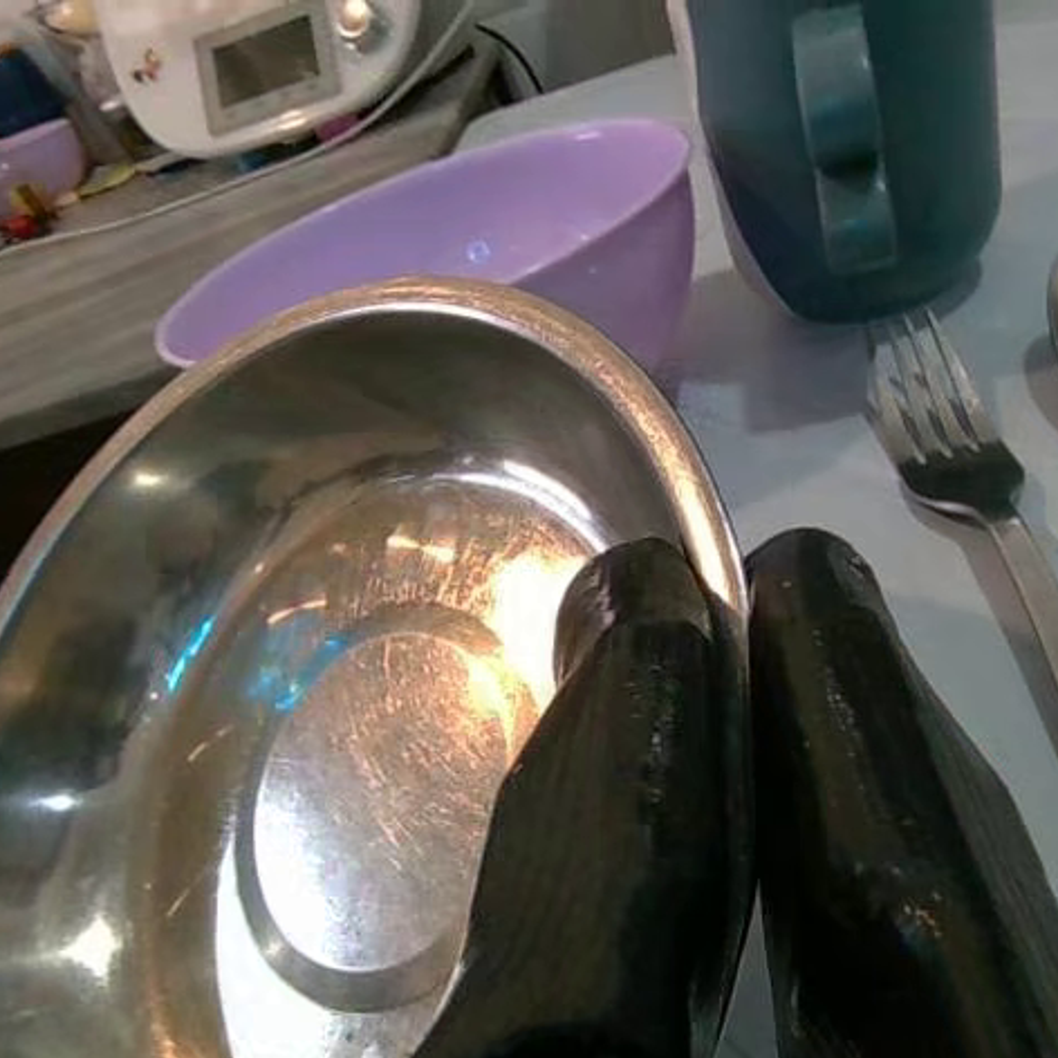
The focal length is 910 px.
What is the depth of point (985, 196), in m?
0.22
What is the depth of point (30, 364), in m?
0.48
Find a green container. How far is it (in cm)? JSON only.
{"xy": [850, 113], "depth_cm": 18.3}
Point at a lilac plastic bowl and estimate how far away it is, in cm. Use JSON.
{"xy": [574, 214], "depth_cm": 26.8}
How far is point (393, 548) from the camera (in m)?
0.16
